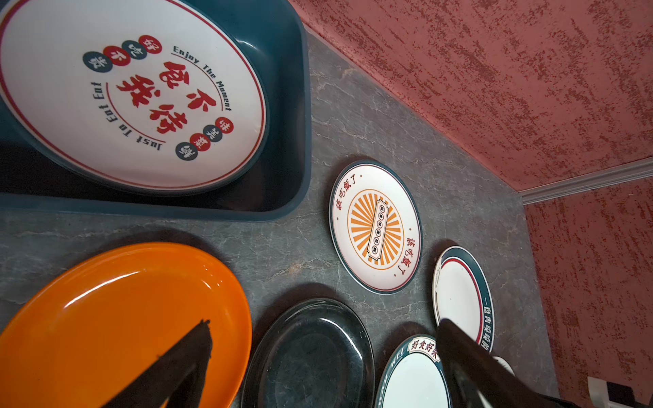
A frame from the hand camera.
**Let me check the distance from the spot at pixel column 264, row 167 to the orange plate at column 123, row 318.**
Close to 171 mm.

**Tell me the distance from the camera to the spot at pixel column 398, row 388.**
Its depth is about 291 mm.

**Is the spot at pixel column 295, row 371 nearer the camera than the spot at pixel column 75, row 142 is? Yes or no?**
no

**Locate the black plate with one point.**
column 310, row 356

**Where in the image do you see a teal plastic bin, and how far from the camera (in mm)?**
column 289, row 141, 250 mm

